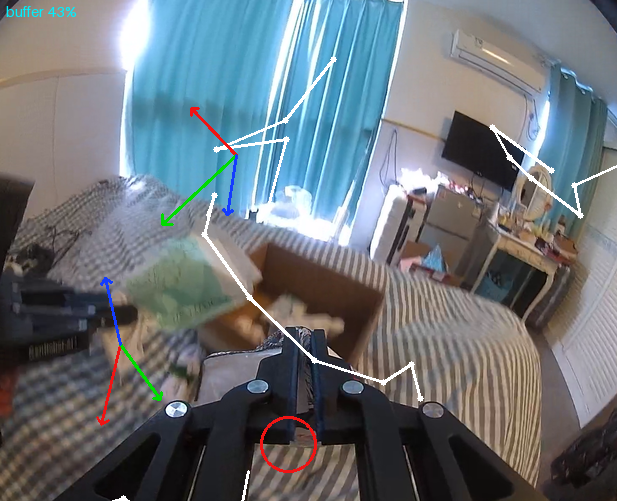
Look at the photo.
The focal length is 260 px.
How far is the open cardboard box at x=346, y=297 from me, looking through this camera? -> 0.43 m
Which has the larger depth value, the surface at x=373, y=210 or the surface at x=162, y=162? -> the surface at x=373, y=210
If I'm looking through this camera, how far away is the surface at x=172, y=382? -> 0.28 m
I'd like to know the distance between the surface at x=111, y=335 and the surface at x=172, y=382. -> 0.16 m
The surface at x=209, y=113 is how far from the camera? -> 1.36 m
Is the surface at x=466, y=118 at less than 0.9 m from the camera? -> no
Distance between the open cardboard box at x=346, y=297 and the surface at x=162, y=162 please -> 1.27 m
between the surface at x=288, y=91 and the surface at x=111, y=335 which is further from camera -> the surface at x=288, y=91
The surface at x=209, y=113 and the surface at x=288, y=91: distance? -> 0.99 m
